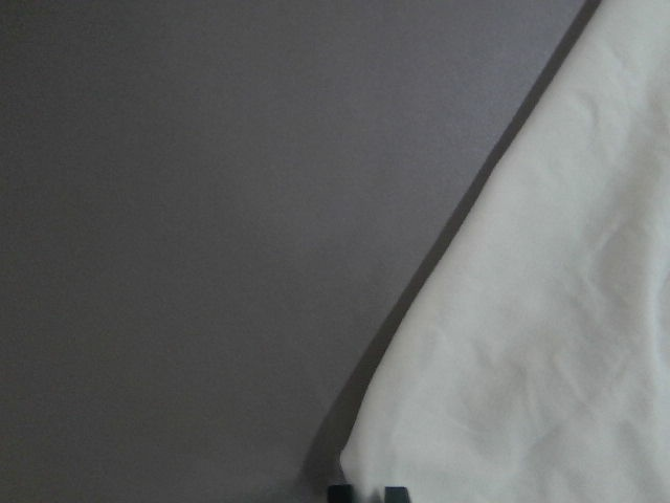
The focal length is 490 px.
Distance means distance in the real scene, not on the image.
Between point x=283, y=135 and point x=40, y=118, what's the distance? -> about 2.6 inches
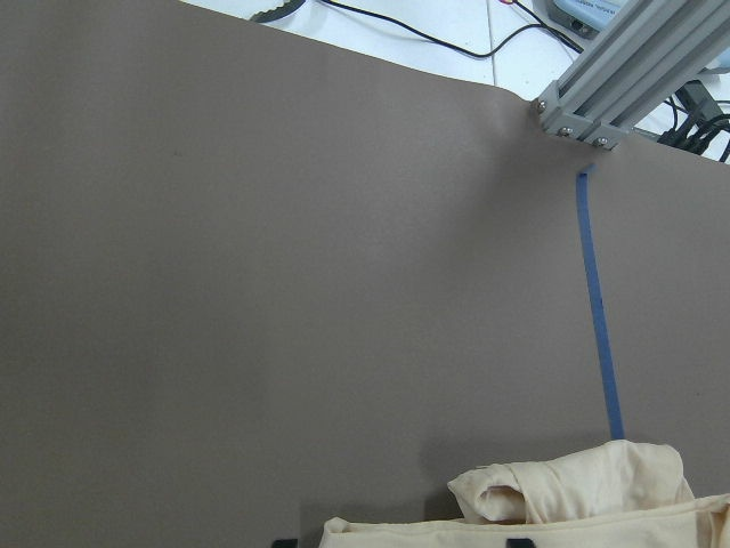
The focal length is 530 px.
Between point x=681, y=344 and point x=96, y=391, what's the distance? -> about 14.2 inches
